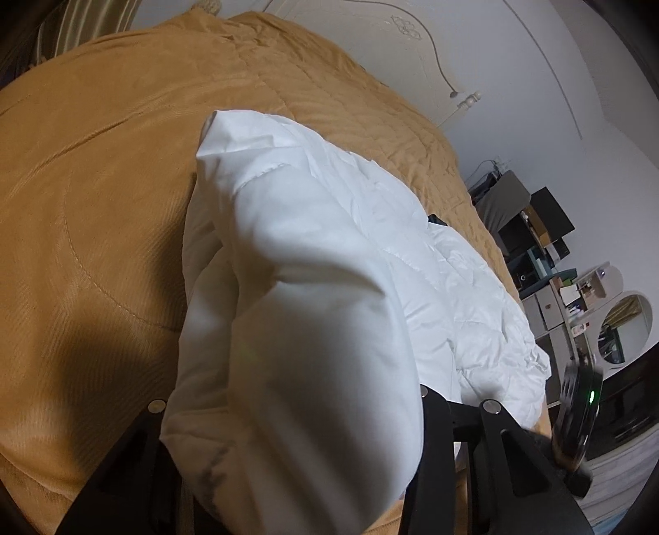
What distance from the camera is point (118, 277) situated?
143 mm

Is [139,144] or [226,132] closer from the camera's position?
[226,132]

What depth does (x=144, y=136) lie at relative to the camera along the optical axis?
0.694 ft

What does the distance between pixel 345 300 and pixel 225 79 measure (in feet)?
1.868

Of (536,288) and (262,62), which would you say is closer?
(262,62)

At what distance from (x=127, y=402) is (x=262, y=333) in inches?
5.22

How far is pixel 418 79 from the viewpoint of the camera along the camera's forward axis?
1290 millimetres

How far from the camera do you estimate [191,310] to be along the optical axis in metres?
0.081

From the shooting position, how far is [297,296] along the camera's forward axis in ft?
0.211

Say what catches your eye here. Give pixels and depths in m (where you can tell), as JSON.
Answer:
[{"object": "white headboard", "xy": [412, 49]}, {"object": "round mirror", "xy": [625, 329]}, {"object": "bedspread", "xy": [103, 185]}, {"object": "jacket", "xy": [297, 288], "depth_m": 0.066}]

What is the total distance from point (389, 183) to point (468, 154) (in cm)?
216.3

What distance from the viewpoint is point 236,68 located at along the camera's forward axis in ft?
1.457

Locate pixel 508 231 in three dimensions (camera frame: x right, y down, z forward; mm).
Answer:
(1580, -391, 1750)

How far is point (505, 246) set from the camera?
181.5 centimetres

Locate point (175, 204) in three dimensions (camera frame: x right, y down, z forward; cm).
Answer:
(-14.0, -6.8, 20.3)

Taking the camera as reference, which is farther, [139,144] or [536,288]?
[536,288]

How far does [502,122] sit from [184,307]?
2.439m

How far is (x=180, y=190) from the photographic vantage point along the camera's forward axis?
21.4 cm
